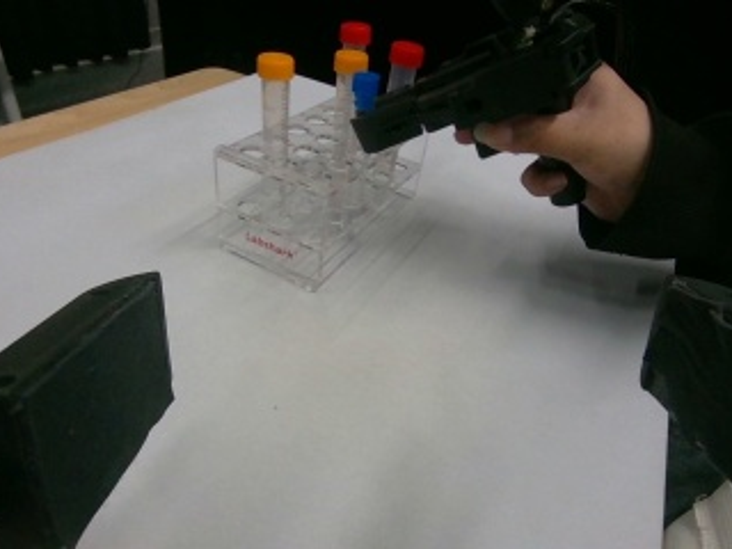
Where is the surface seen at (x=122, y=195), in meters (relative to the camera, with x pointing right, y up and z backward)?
(-0.185, 0.060, -0.373)

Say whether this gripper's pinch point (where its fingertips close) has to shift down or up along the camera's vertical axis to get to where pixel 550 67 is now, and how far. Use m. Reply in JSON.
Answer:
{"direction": "up", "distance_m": 0.113}

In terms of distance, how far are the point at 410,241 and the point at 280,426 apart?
18.4 centimetres

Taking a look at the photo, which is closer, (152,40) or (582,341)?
(582,341)

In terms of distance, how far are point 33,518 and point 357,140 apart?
11.85 inches

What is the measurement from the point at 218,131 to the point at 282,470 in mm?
359

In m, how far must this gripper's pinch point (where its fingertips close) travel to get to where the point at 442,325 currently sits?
0.199

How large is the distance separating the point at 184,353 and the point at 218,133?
0.280 meters

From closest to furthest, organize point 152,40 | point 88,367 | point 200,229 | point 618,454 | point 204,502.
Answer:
point 88,367
point 204,502
point 618,454
point 200,229
point 152,40

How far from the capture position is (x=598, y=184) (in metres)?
0.296

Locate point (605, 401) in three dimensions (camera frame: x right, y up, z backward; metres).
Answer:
(0.132, -0.070, -0.276)

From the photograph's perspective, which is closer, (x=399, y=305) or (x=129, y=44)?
(x=399, y=305)

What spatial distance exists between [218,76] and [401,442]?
577 mm

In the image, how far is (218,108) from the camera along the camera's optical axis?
523 millimetres

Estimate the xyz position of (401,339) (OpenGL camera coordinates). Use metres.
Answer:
(0.021, -0.038, -0.293)

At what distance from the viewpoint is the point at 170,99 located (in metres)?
0.572

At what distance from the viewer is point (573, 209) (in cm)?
44.7

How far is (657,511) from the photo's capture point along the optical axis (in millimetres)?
228

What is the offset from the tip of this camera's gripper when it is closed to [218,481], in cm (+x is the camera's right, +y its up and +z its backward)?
(-7.2, -8.1, -9.8)

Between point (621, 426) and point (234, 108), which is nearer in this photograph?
point (621, 426)

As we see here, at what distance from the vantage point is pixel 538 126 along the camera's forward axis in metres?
0.274

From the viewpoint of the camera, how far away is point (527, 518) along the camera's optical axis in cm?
21.7

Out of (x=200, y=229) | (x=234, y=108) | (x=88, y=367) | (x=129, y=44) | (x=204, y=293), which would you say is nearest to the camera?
(x=88, y=367)

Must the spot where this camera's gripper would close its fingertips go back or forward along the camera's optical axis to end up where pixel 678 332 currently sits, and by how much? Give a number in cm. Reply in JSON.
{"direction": "back", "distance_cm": 3.4}

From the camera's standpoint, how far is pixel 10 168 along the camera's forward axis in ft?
1.249

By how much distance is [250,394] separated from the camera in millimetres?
249

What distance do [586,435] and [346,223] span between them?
0.657ft
